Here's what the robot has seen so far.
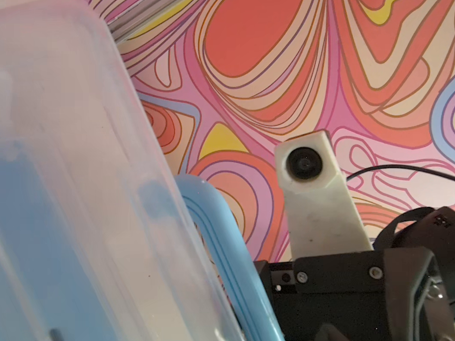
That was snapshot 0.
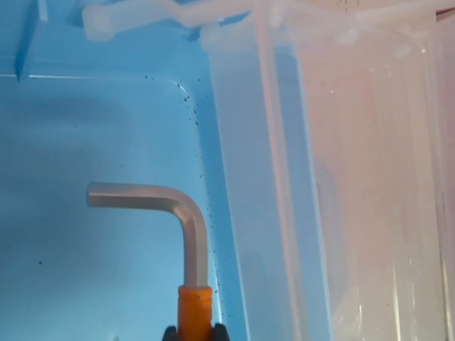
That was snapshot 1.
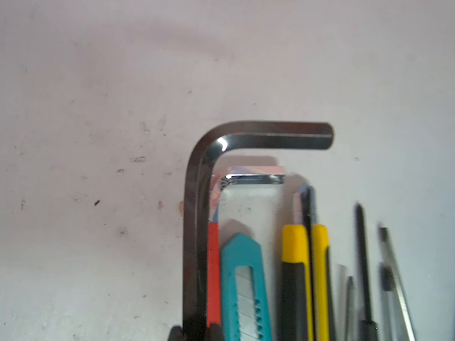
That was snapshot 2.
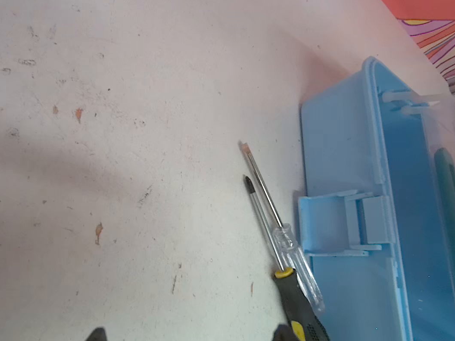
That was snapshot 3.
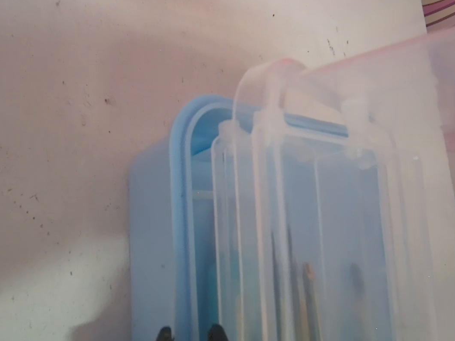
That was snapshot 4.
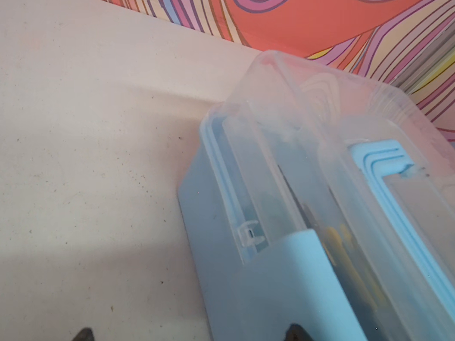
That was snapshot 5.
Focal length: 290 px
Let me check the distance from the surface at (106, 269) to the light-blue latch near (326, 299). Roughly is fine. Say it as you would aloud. One hundred thirty-six millimetres
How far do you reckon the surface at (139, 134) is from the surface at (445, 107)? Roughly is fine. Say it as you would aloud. Six hundred ninety-one millimetres
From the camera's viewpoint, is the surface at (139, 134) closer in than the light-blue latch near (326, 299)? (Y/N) N
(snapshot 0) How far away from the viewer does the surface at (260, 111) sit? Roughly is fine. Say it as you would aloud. Six hundred sixty-six millimetres
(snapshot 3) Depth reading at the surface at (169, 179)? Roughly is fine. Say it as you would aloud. One hundred eighty-nine millimetres
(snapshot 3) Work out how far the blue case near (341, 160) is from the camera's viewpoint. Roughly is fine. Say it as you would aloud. Two hundred sixty-six millimetres
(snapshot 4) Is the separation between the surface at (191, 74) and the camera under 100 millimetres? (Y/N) N
